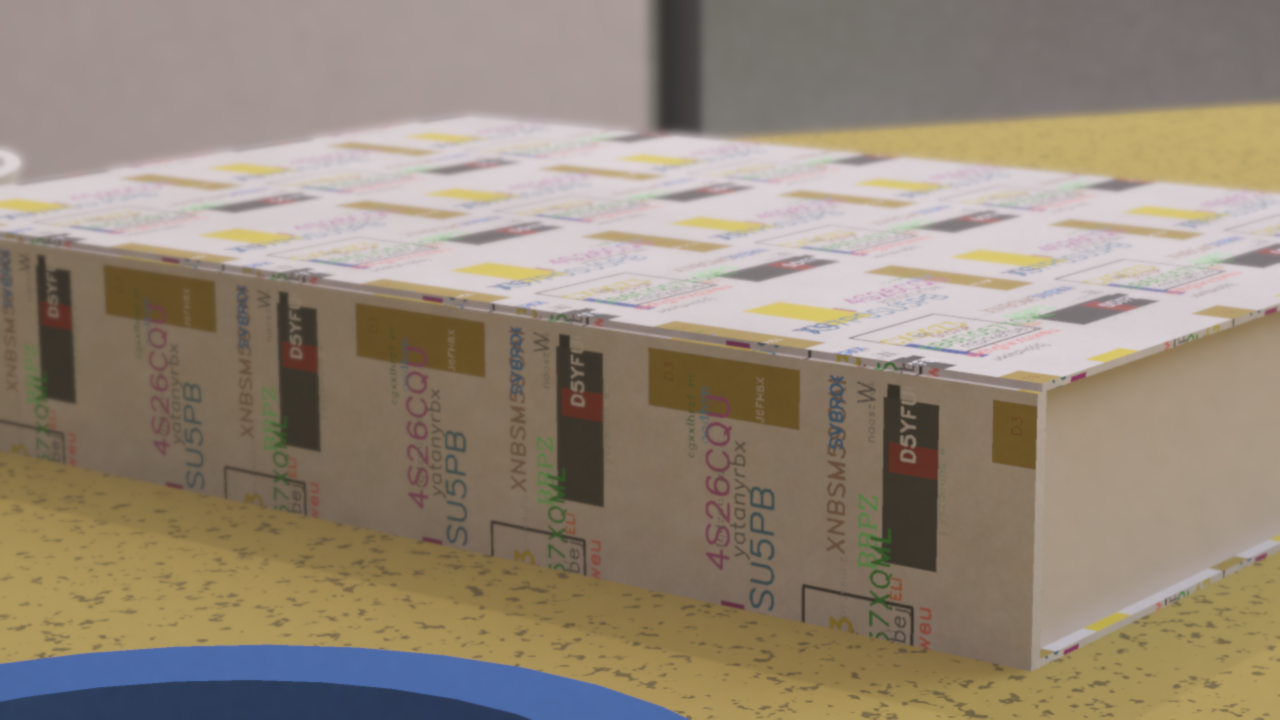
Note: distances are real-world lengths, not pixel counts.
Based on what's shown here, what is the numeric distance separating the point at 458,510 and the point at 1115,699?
0.101 meters

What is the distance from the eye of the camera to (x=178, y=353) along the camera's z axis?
0.423 metres

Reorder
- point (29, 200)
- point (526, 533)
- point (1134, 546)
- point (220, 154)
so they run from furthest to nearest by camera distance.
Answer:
point (220, 154), point (29, 200), point (526, 533), point (1134, 546)

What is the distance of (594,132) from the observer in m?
0.552

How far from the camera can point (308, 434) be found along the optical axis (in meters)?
0.409

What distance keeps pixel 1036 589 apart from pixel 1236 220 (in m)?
0.126

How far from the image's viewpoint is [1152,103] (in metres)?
1.726

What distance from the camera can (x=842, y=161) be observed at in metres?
0.513

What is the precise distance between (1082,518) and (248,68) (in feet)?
9.806

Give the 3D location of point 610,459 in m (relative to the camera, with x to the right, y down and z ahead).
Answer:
(-0.004, 0.013, 0.376)

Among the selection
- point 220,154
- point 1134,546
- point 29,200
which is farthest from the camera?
point 220,154

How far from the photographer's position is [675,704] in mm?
331

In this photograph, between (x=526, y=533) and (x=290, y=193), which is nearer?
(x=526, y=533)

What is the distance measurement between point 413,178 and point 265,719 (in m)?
0.240

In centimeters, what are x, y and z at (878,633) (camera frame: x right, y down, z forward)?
(2.9, 3.3, 35.5)

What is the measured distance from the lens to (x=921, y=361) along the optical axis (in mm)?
348

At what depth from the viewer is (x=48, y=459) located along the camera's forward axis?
1.458 feet

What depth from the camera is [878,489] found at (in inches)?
13.83

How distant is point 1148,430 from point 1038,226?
0.283ft

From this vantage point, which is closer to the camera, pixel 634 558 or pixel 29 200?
pixel 634 558

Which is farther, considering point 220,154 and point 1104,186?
point 220,154

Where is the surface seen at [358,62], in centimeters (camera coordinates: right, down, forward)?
(-31.1, -32.9, 325.1)

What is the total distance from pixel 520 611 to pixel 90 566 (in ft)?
0.201
